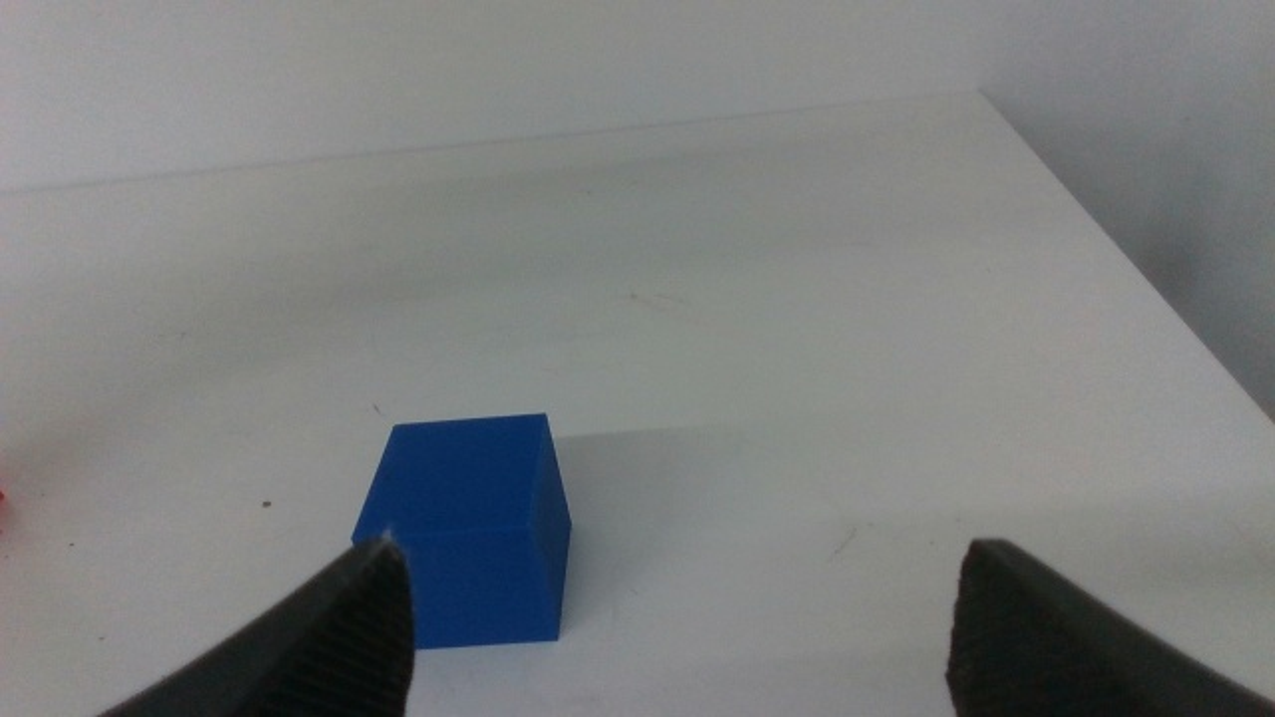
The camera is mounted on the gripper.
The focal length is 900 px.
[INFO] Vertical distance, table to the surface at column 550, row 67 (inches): 1.9
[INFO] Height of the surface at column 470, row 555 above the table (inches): 1.7
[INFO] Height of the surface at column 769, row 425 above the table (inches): 0.0
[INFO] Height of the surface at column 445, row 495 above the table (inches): 2.0
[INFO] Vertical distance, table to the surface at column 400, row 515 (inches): 2.0
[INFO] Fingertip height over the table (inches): 5.1
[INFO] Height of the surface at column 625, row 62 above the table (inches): 1.8
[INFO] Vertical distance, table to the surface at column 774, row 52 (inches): 1.6
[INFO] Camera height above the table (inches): 8.8
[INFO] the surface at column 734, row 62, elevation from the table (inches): 1.5
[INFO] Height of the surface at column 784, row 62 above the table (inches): 1.3
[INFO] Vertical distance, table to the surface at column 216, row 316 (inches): 0.0
